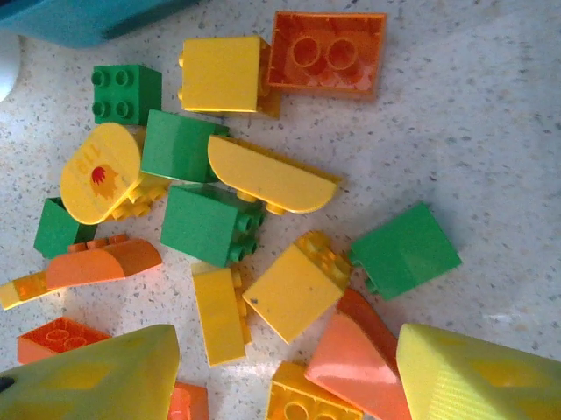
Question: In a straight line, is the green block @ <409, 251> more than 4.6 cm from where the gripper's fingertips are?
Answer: yes

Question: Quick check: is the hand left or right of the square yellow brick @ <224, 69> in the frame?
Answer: right

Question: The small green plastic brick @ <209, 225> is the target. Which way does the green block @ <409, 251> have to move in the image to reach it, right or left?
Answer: left

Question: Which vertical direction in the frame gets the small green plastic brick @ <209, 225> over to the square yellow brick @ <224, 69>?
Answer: up

